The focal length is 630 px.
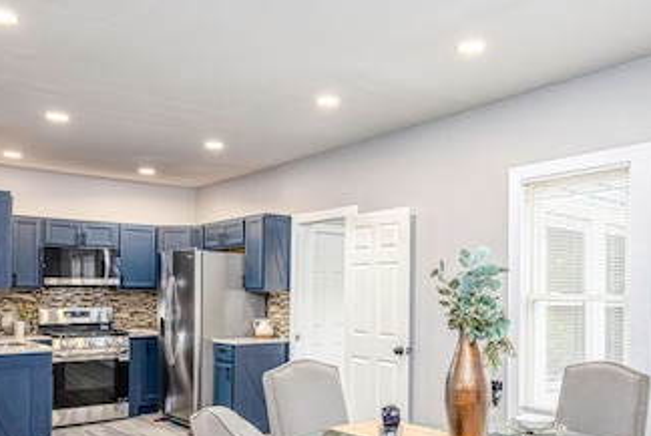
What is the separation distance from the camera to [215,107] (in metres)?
4.67

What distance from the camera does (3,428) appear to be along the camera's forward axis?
477cm

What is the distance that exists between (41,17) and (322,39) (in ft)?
4.41

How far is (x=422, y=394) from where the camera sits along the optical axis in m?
4.59

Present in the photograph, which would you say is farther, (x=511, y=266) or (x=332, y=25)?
(x=511, y=266)

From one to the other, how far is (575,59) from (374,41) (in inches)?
44.6

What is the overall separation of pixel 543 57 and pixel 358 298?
251 centimetres

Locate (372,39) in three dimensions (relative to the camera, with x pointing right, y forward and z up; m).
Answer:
(0.26, 3.38, 0.91)

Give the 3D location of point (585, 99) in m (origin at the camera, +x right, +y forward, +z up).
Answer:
(1.56, 3.77, 0.70)

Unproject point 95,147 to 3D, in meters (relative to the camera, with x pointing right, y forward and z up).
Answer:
(-2.06, 6.03, 0.61)

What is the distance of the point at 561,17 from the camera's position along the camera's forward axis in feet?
9.89

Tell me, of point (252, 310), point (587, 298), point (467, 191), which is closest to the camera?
point (587, 298)

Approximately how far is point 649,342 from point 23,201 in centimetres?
628

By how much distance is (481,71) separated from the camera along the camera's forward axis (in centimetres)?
377

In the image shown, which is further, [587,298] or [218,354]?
[218,354]

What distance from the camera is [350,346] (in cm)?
529

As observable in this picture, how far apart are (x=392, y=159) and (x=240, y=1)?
243 cm

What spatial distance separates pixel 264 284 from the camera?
246 inches

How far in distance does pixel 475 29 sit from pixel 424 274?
2.07 meters

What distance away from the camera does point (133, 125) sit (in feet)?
17.2

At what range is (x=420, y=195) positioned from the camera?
4.88m

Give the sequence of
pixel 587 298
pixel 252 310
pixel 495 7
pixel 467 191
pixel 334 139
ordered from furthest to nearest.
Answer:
pixel 252 310 → pixel 334 139 → pixel 467 191 → pixel 587 298 → pixel 495 7

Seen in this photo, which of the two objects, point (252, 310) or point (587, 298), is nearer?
point (587, 298)
